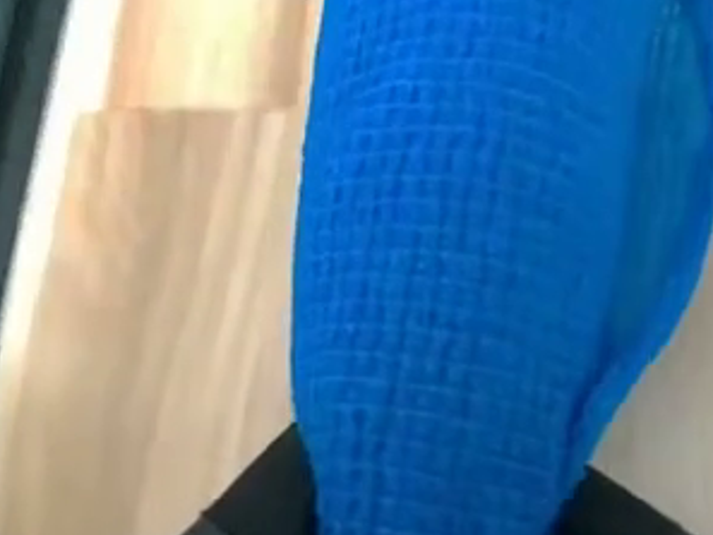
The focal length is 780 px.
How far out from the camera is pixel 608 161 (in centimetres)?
8.5

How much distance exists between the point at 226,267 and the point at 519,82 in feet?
0.238

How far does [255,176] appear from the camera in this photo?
144 millimetres

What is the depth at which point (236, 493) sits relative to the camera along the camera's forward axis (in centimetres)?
7.9

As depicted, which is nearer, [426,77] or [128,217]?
[426,77]

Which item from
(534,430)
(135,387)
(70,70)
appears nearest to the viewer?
(534,430)

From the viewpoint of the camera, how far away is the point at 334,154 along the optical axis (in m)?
0.086

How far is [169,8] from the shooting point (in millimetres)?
161

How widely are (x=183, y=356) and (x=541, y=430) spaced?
0.076 metres

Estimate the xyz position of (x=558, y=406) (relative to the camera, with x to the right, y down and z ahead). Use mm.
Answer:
(21, 14, 80)

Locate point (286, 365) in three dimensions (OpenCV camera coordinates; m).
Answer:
(-0.012, 0.017, 0.131)

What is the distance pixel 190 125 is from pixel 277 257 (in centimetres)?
3.4

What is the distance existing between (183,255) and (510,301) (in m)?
0.079

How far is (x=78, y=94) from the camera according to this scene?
160mm

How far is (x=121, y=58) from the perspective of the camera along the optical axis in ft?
0.525

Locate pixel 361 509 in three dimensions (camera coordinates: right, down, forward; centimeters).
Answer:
(0.0, 2.4, 7.7)

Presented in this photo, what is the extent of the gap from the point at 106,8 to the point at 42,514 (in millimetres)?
102

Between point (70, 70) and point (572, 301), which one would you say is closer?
point (572, 301)

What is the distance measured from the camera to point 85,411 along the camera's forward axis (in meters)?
0.137

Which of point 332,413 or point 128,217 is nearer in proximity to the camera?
point 332,413

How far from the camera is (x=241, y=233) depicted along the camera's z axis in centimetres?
14.1

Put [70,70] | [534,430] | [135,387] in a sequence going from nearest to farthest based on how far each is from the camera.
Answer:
[534,430] → [135,387] → [70,70]
